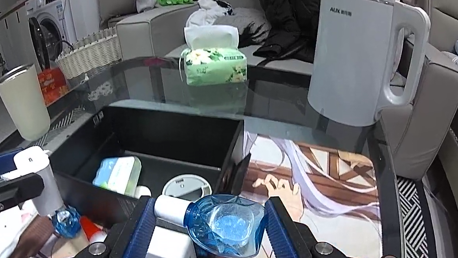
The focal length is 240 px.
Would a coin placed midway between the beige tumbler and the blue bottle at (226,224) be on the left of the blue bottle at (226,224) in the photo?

yes

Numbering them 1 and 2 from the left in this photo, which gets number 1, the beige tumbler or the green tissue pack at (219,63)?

the beige tumbler

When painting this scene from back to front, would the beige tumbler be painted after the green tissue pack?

yes

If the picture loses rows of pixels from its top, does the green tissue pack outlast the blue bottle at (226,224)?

no

